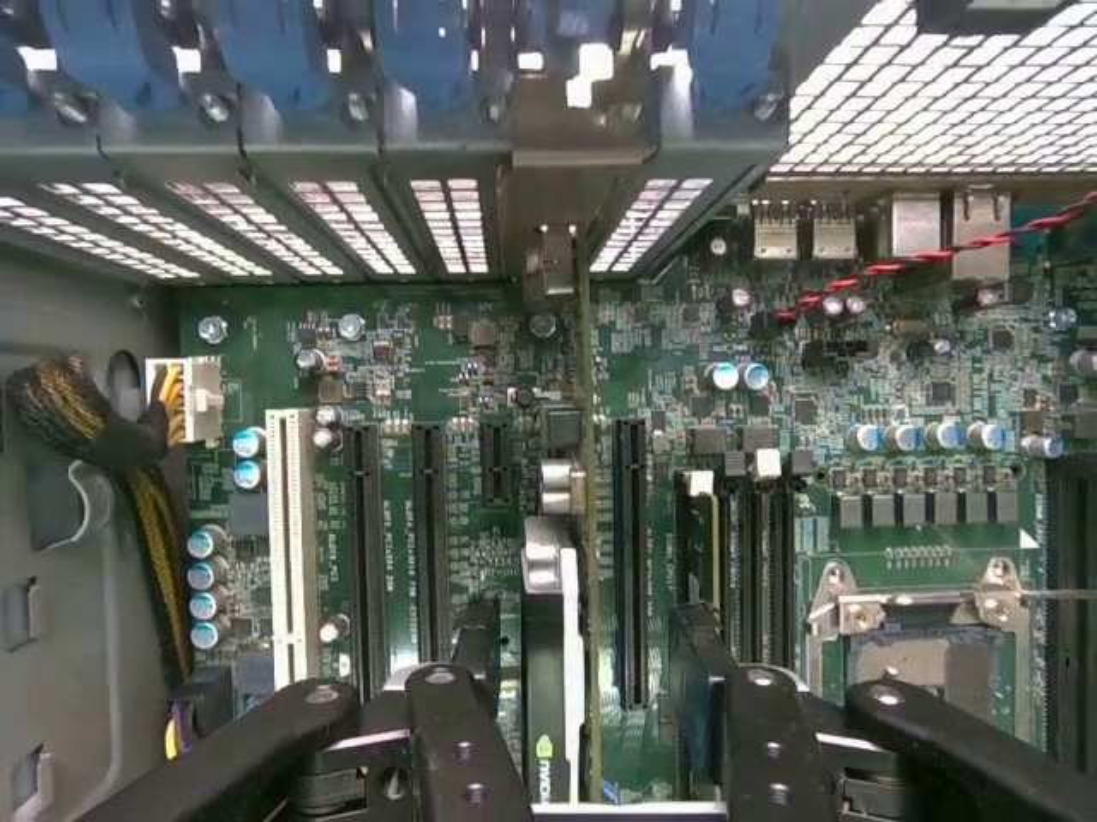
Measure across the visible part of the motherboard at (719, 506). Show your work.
Physical size ≈ 27.3 cm
Edges: (190, 523), (1045, 496)
Apparent size = √((1045 − 190)² + (523 − 496)²) = 855 px
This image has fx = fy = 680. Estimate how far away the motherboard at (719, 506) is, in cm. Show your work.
Distance = focal length × physical size ÷ apparent size = 680 × 27.3 ÷ 855 = 21.7 cm
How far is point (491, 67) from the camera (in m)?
0.098
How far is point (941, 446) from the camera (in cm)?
21.0
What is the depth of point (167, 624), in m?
0.197
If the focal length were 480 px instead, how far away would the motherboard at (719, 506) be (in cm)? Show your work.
Distance = focal length × physical size ÷ apparent size = 480 × 27.3 ÷ 855 = 15.3 cm
